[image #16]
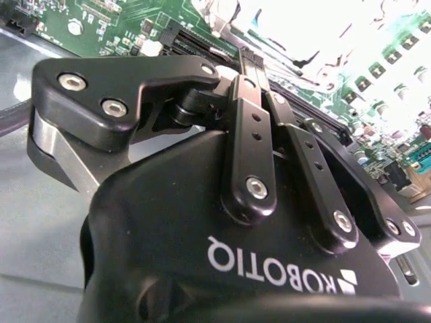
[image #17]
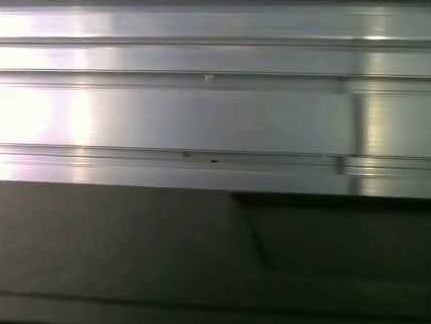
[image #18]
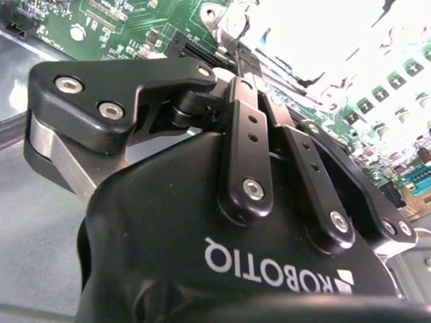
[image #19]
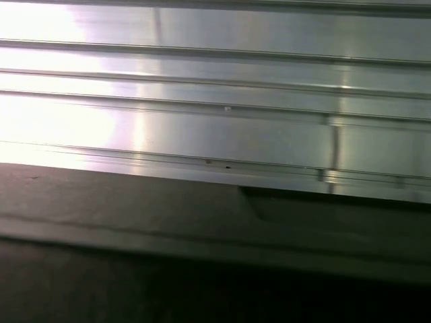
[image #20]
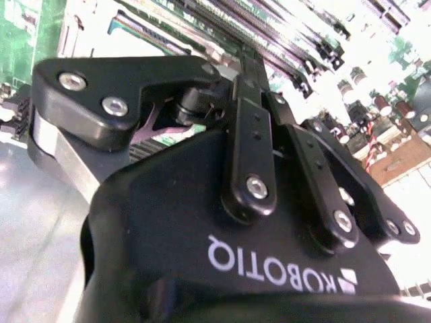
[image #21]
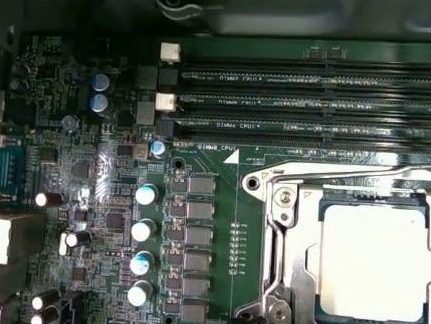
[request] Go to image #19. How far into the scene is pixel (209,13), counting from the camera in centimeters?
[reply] ~17.7 cm
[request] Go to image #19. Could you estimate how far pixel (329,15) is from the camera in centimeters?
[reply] ~17.3 cm
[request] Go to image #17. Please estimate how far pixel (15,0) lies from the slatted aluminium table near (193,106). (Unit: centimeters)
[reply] ~10.7 cm
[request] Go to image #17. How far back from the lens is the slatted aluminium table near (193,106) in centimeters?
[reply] ~21.6 cm
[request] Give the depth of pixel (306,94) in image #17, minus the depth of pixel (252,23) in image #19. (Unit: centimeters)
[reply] 3.9 cm
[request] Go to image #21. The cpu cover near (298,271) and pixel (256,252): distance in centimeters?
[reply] ~1.9 cm
